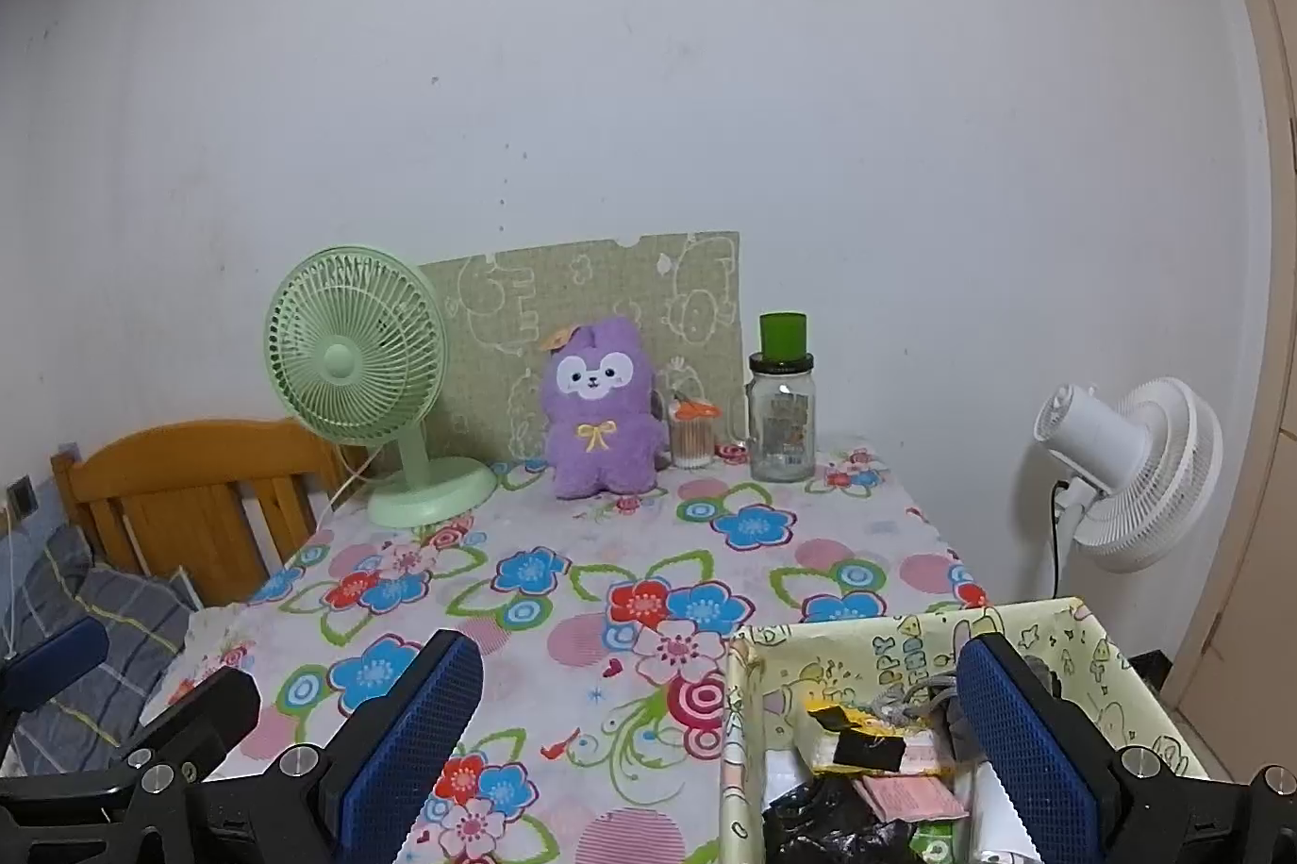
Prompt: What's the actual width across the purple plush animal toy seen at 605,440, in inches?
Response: 4.8

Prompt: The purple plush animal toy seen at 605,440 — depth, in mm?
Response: 634

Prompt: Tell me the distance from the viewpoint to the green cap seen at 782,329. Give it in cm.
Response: 60.3

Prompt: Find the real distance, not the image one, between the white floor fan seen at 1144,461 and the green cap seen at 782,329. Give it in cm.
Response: 51.6

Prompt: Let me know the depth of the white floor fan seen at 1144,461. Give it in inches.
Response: 24.4

